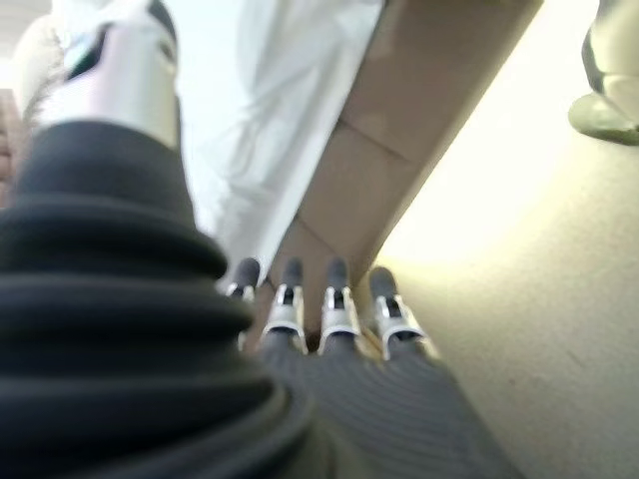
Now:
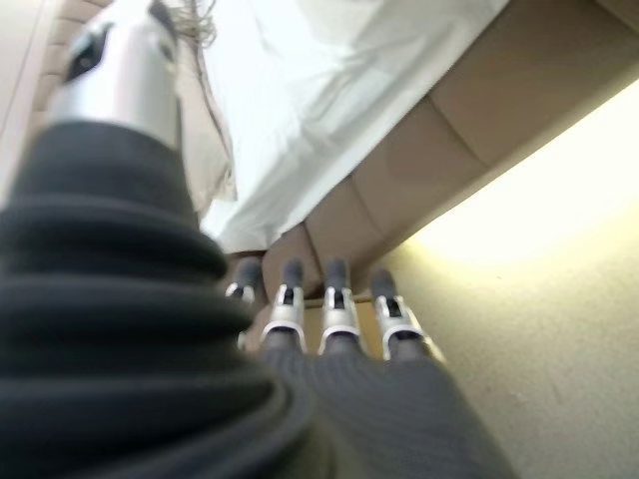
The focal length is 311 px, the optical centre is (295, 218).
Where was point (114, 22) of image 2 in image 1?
on the gripper
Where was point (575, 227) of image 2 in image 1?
[518, 193]
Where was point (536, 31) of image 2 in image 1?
[414, 33]
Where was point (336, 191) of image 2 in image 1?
[289, 234]
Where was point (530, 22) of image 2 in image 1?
[405, 27]
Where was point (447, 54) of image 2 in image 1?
[344, 76]
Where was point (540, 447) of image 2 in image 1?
[586, 422]
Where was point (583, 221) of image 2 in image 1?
[522, 185]
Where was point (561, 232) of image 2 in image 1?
[508, 201]
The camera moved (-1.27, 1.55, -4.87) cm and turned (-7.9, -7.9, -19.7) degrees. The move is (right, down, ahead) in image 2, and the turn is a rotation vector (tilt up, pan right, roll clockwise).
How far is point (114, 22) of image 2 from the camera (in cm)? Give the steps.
Match in image 1: it moves with the camera, so can't triangulate
Depth ≈ 8.4 cm
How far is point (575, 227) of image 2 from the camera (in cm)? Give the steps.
Match in image 1: (518, 193)
Lens distortion: too large to triangulate
Depth ≈ 54.7 cm
